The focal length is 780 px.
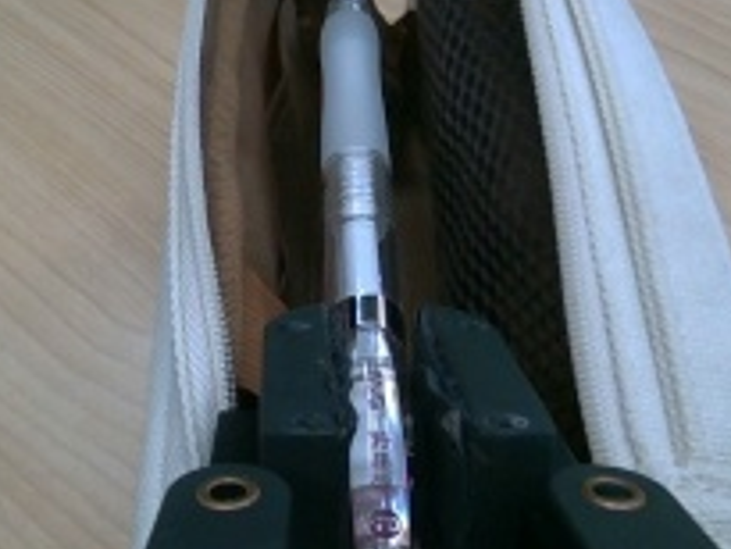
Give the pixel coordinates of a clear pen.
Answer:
[358, 165]

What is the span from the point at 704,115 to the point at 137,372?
0.204 meters

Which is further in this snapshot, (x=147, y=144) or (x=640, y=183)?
(x=147, y=144)

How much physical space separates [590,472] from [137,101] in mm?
237

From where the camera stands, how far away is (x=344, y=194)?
128mm

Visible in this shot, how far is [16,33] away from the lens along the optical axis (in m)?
0.292

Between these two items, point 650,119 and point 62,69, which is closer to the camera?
point 650,119

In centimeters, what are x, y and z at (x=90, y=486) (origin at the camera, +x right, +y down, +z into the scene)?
(-7.0, 5.4, 18.9)

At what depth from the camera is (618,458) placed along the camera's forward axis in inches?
3.54

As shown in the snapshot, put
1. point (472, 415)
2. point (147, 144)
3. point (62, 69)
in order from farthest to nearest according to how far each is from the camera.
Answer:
1. point (62, 69)
2. point (147, 144)
3. point (472, 415)

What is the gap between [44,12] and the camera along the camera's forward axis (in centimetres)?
30.0

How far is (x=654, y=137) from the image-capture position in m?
0.117

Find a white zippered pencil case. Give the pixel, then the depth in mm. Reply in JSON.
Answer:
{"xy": [629, 254], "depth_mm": 108}

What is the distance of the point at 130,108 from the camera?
0.270 meters

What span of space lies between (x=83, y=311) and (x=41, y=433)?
3.9 centimetres

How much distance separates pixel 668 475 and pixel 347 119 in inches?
3.42

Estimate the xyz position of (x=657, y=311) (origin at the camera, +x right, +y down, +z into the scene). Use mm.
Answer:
(37, 5, 102)

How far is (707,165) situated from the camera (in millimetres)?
260

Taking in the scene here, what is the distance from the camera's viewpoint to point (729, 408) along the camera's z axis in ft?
0.322
